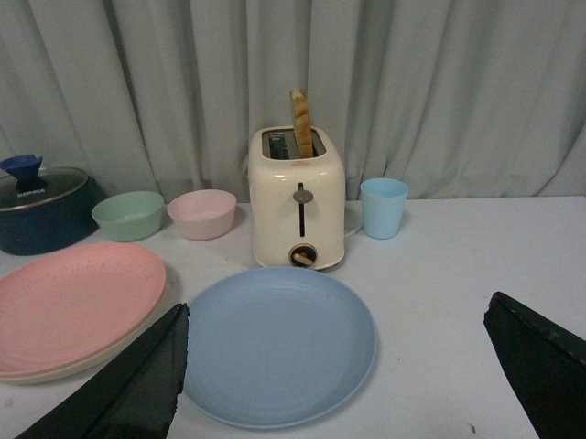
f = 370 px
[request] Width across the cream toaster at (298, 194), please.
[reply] ~12.5 centimeters
